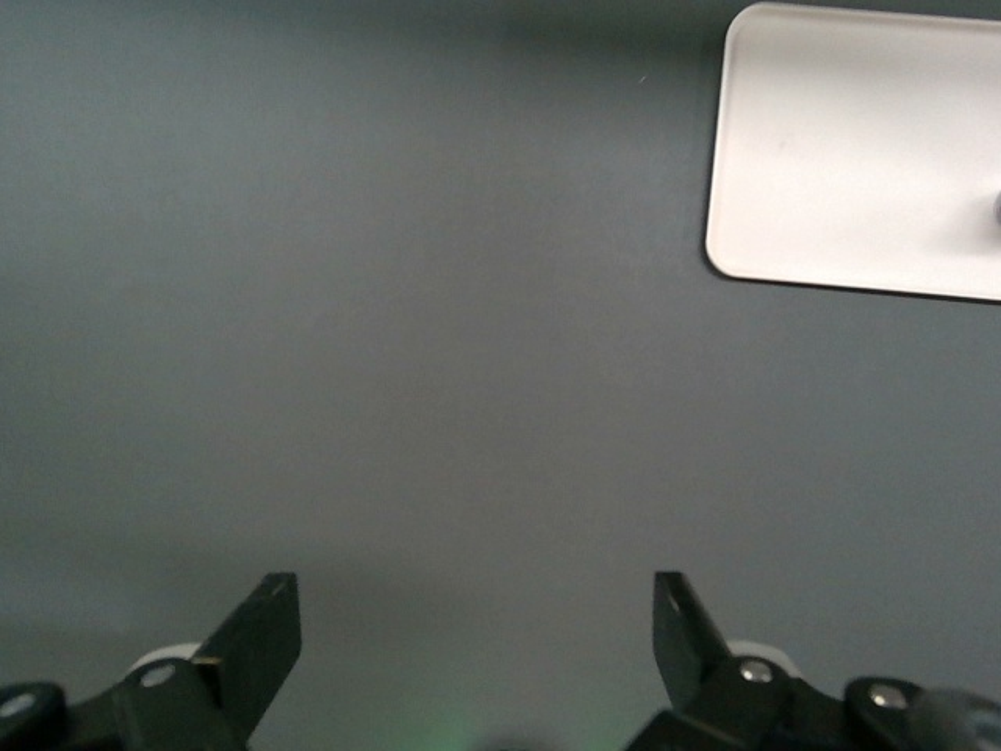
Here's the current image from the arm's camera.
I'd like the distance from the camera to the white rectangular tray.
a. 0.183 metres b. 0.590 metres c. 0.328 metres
b.
